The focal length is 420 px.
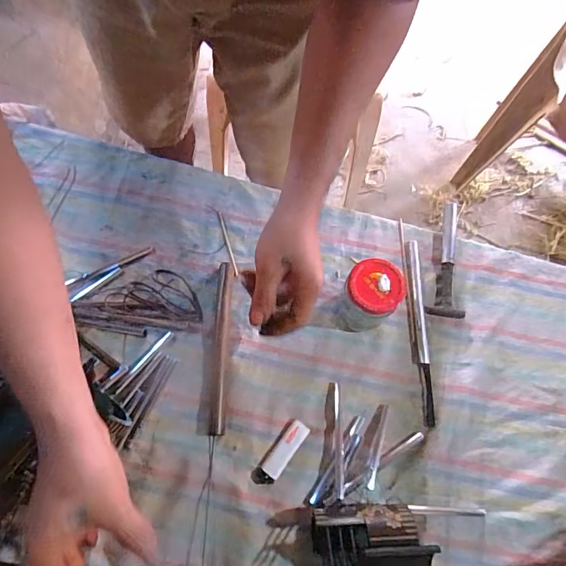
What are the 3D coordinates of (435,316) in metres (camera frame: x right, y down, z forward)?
(0.204, 0.044, 0.567)

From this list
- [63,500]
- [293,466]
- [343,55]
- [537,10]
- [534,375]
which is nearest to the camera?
[63,500]

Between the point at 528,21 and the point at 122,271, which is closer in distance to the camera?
the point at 122,271

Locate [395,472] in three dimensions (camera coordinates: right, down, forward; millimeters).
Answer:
(131, 221, 495)

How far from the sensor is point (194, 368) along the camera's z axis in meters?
0.523

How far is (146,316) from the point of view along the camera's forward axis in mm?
543

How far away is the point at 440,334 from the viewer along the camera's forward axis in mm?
556

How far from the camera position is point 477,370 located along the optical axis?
0.541m

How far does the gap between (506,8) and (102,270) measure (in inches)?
60.01

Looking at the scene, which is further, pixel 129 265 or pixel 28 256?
pixel 129 265

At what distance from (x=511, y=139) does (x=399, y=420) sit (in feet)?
2.817

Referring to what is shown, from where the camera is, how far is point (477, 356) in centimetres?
54.4

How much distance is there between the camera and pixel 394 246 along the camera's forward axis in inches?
23.68

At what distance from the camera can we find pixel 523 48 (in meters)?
1.330

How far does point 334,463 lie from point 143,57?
582 millimetres

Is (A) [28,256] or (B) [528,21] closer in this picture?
(A) [28,256]

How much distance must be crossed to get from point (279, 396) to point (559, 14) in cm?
143.0

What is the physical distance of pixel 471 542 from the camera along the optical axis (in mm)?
473

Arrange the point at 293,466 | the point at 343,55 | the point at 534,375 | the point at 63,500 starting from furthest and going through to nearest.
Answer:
1. the point at 534,375
2. the point at 293,466
3. the point at 343,55
4. the point at 63,500

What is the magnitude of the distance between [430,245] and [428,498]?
323 mm

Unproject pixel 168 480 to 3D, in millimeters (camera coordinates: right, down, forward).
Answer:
(-127, 220, 473)

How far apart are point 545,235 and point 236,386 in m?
1.097

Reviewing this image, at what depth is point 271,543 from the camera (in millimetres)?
456
